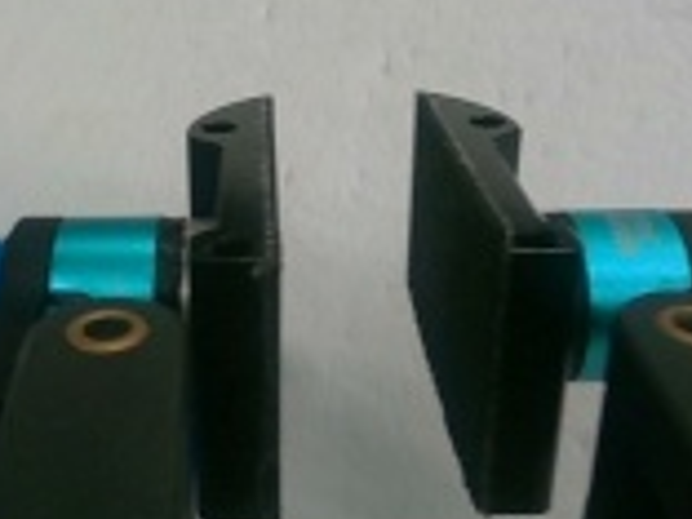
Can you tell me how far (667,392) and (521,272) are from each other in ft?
0.06

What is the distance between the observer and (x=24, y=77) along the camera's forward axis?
18.0cm

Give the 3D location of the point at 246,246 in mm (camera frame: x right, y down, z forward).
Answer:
(-9, -1, 83)

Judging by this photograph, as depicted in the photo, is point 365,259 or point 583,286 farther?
point 365,259

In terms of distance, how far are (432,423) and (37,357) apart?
74mm

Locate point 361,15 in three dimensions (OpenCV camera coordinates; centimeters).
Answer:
(0.3, -4.5, 17.7)

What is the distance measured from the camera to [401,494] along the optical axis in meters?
0.13

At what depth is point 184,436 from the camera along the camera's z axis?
0.210ft

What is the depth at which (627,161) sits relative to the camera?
151 mm

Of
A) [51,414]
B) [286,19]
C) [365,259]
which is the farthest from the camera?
[286,19]

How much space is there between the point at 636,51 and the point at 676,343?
0.10m

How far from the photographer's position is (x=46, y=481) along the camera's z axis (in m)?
0.06

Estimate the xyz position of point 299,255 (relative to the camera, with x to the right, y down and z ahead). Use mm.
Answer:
(-8, -1, 150)

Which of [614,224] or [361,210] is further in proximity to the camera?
[361,210]

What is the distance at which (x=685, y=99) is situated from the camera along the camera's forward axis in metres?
0.16

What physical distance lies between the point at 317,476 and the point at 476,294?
5.3 centimetres

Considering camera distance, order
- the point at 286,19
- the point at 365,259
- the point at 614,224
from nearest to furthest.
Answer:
the point at 614,224 < the point at 365,259 < the point at 286,19

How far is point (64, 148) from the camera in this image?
169 mm

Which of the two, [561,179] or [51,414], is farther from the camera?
[561,179]

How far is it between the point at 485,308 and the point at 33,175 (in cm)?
10.6

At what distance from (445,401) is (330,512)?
3.6 cm

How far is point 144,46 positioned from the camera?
0.18 metres

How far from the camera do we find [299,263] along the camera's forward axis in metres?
0.15
